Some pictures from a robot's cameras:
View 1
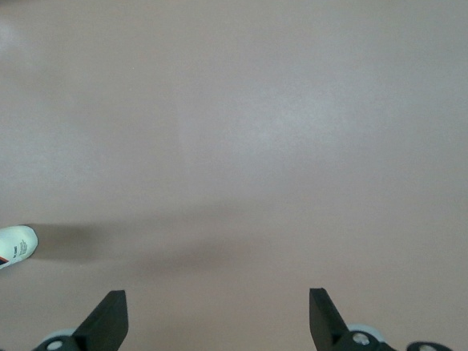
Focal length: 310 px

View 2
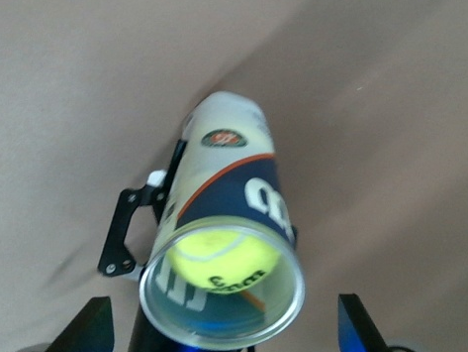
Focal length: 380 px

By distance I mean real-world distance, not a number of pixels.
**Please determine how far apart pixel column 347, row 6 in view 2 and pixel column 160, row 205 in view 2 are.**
The distance is about 22.0 centimeters.

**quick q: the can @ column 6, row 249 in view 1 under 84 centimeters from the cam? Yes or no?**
yes

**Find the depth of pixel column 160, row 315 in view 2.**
It's roughly 18.0 centimeters from the lens.

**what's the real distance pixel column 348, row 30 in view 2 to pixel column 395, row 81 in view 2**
I'd say 6.9 centimeters.

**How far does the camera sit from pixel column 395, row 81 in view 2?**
Close to 34.4 centimeters.

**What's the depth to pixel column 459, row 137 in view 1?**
Close to 60.7 centimeters.

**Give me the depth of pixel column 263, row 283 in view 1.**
Estimated at 63.7 centimeters.

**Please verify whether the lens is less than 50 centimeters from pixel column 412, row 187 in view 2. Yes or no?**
yes

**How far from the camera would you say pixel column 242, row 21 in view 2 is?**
About 31.0 centimeters.

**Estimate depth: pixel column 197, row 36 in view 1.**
The depth is 61.1 centimeters.

